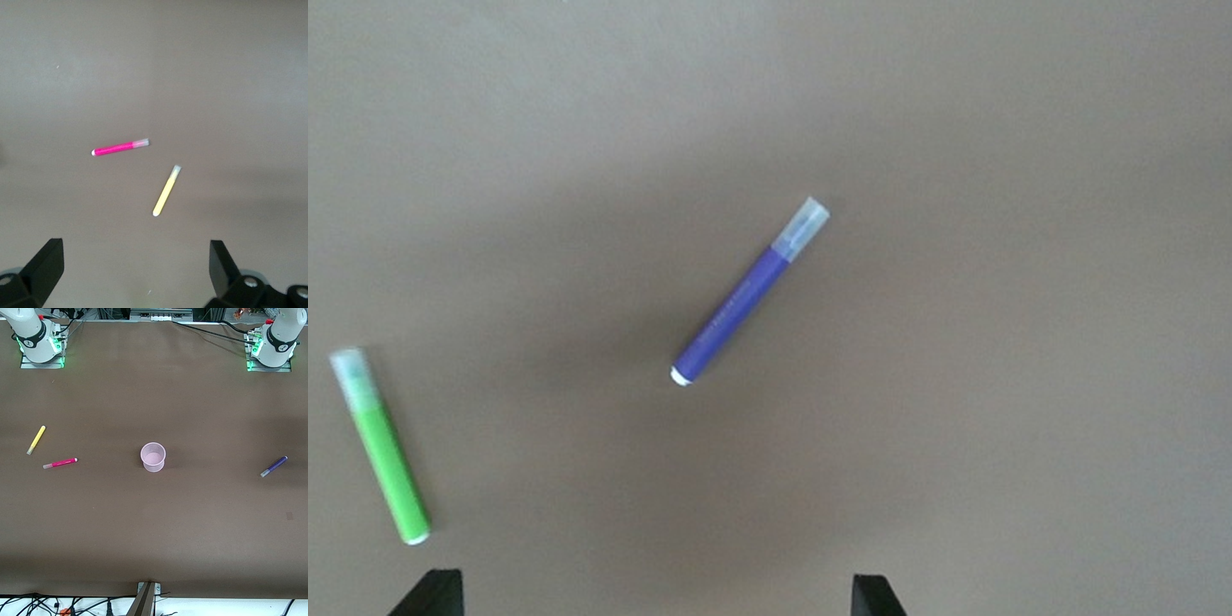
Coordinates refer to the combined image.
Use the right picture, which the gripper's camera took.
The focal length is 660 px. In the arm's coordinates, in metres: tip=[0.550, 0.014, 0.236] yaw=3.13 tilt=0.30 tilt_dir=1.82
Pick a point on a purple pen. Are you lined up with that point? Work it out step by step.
Purple pen: pixel (746, 294)
Going straight down, the gripper lands at: (648, 300)
Error right in the image ≈ 0.055 m
Error up in the image ≈ 0.002 m
Image right, in the arm's axes = (cos(yaw), sin(yaw)) = (cos(3.13), sin(3.13)) = (-1.000, 0.012)
Image up, in the arm's axes = (-sin(yaw), cos(yaw)) = (-0.012, -1.000)
Move = error right · image right + error up · image up = 0.055 · (-1.000, 0.012) + 0.002 · (-0.012, -1.000) = (-0.055, -0.001) m
New position = tip + move = (0.550, 0.014) + (-0.055, -0.001) = (0.495, 0.013) m
Length of the move = √((-0.055)² + (-0.001)²) = 0.055 m
Lined up (within 0.02 m)? 0.055 ≥ 0.02, so no
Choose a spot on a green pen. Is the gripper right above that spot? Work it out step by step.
Green pen: pixel (379, 446)
Going straight down, the gripper lands at: (648, 300)
Error right in the image ≈ -0.163 m
Error up in the image ≈ -0.081 m
Image right, in the arm's axes = (cos(yaw), sin(yaw)) = (cos(3.13), sin(3.13)) = (-1.000, 0.012)
Image up, in the arm's axes = (-sin(yaw), cos(yaw)) = (-0.012, -1.000)
Move = error right · image right + error up · image up = -0.163 · (-1.000, 0.012) + (-0.081) · (-0.012, -1.000) = (0.164, 0.079) m
New position = tip + move = (0.550, 0.014) + (0.164, 0.079) = (0.714, 0.093) m
Length of the move = √(0.164² + 0.079²) = 0.182 m
Lined up (within 0.02 m)? 0.182 ≥ 0.02, so no
